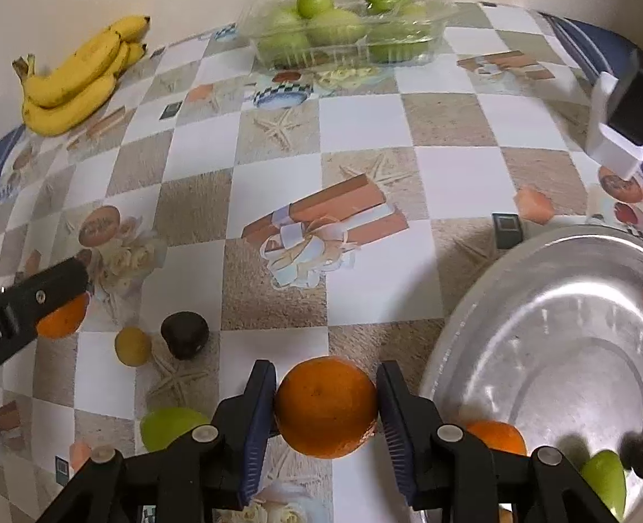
Q1. Tell me how far into the scene the surface at (273, 128) sits, measured from the camera.
1) 164 millimetres 2) 105 millimetres 3) 397 millimetres 4) 255 millimetres
A1. 4) 255 millimetres

Q2. Can you see whether the surface at (308, 226) or the surface at (377, 456) is farther from the camera?
1) the surface at (308, 226) 2) the surface at (377, 456)
A2. 1) the surface at (308, 226)

Q3. What's the depth of the surface at (139, 263) in this frame?
1) 410 millimetres 2) 230 millimetres
A3. 2) 230 millimetres

Q4. What's the spatial distance between the surface at (150, 270) and the surface at (529, 175)?
1) 280 millimetres 2) 186 millimetres
A4. 1) 280 millimetres

Q5. How long would a straight line from the surface at (343, 279) to the surface at (273, 128) be?
1) 67 millimetres 2) 33 millimetres 3) 137 millimetres 4) 16 millimetres
A5. 3) 137 millimetres

Q6. Would you say the surface at (343, 279) lies more than 430 millimetres from where the camera is?
1) No 2) Yes
A6. 1) No

